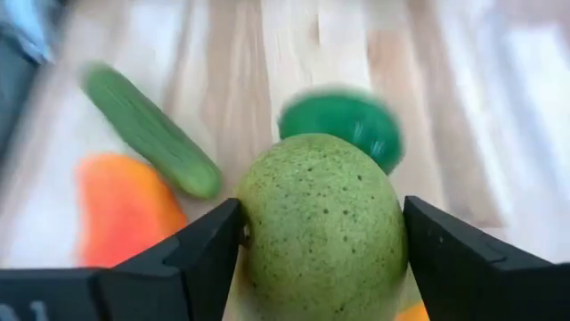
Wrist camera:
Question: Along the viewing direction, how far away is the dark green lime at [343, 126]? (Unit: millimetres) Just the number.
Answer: 185

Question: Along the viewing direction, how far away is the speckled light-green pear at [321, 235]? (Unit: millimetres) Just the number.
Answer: 83

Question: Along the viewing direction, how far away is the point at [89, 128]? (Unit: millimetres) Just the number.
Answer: 266

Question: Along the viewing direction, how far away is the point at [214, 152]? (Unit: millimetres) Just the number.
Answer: 246

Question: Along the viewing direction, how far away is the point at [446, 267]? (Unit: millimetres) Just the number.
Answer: 73

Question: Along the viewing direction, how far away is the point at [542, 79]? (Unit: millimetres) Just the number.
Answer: 249

